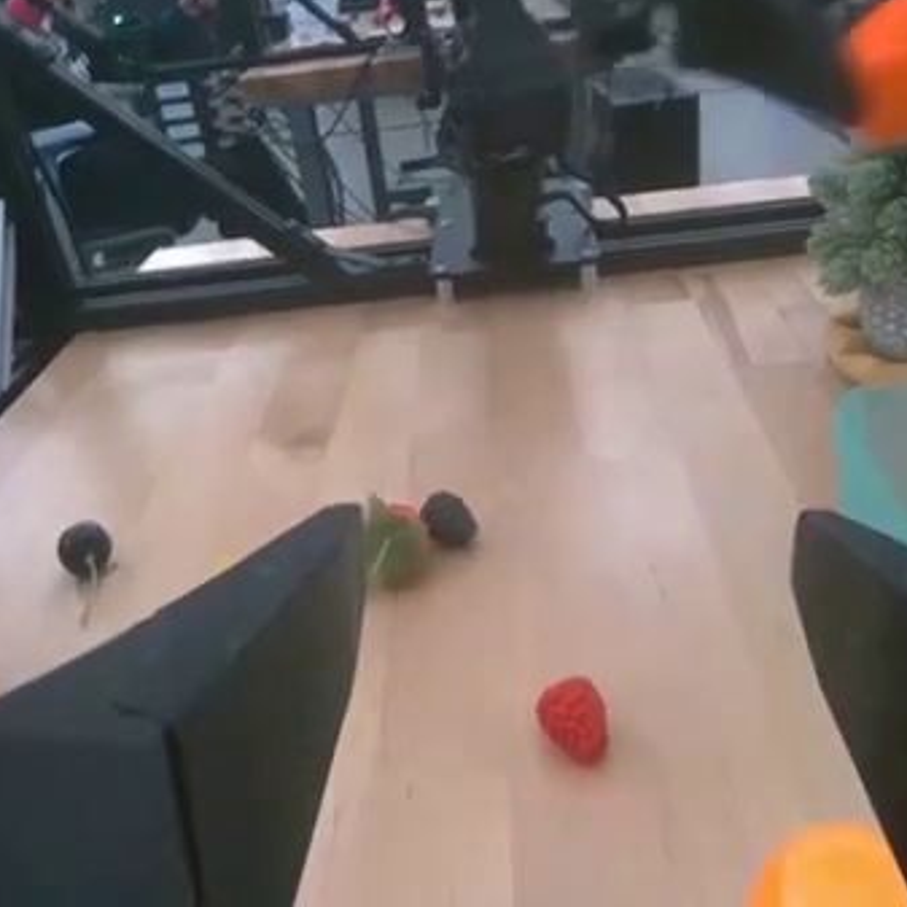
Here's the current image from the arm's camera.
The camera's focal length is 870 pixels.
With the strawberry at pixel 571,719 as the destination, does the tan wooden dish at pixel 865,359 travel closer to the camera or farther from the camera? Closer.
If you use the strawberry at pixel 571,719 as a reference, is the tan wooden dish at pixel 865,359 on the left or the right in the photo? Right.
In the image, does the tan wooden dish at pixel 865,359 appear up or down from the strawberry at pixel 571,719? Up.
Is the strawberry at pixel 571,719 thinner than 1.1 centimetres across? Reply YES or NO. NO.
